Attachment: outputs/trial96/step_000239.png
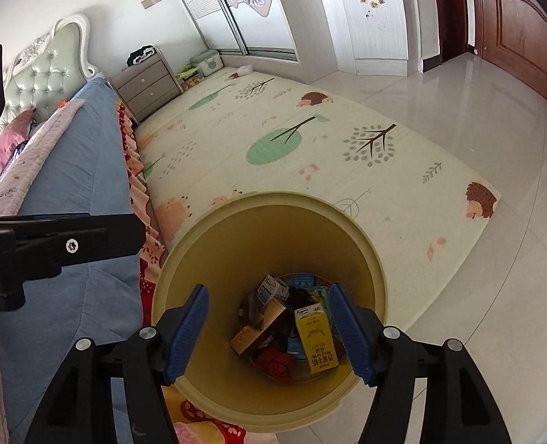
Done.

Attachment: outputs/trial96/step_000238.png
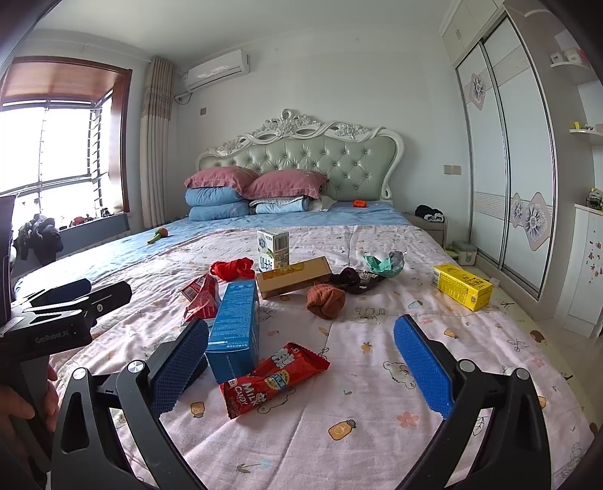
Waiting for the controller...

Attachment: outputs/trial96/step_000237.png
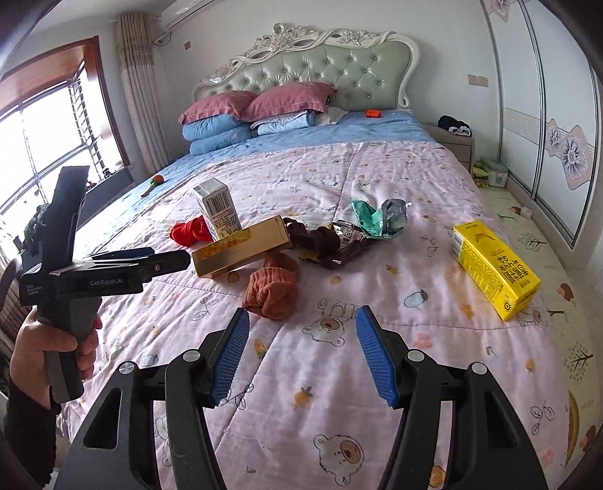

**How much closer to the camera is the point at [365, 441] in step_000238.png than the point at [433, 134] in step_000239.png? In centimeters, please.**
51.9 cm.

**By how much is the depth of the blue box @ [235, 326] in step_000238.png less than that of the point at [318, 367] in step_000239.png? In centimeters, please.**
9.5 cm.

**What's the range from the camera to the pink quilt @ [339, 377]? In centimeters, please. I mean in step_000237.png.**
About 16.3 cm.

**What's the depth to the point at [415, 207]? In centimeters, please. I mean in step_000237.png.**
About 33.8 cm.

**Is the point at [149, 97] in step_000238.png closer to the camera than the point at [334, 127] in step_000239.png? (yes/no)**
No.

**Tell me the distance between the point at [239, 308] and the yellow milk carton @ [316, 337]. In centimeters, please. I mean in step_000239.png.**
About 18.6 cm.

